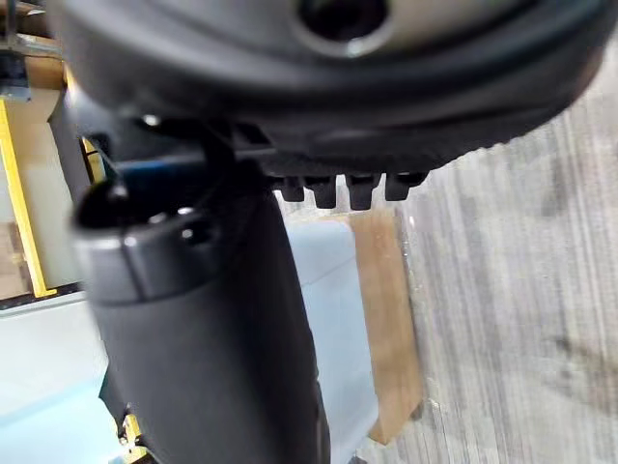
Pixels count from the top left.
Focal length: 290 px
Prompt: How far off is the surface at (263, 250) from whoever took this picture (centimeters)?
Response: ~6.2 cm

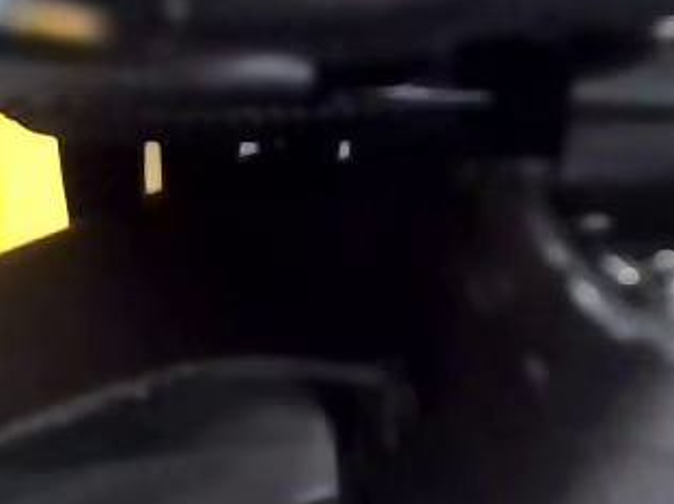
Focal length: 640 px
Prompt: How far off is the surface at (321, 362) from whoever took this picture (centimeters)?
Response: ~6.6 cm

